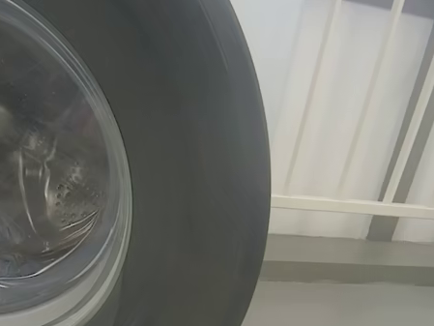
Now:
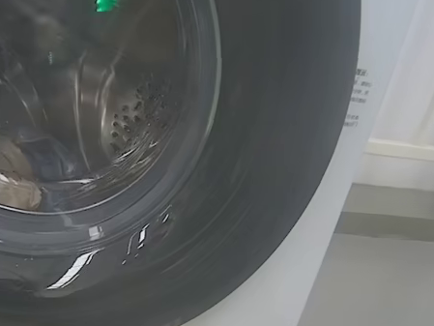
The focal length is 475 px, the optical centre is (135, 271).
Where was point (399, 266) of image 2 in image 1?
[332, 308]
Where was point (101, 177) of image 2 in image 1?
[47, 241]
